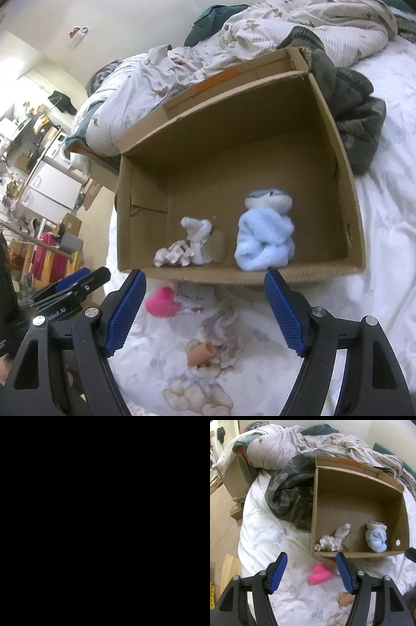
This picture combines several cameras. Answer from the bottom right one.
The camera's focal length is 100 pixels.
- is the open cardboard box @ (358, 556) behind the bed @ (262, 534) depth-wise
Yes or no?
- no
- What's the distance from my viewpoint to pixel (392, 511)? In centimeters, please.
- Depth: 25.9 centimeters.
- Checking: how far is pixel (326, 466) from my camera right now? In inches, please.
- Maybe 13.2 inches.
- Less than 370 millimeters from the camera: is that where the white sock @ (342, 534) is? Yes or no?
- yes
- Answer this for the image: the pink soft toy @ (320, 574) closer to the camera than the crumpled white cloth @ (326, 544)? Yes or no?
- yes
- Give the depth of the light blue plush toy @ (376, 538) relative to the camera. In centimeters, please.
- Depth: 21.2 centimeters.
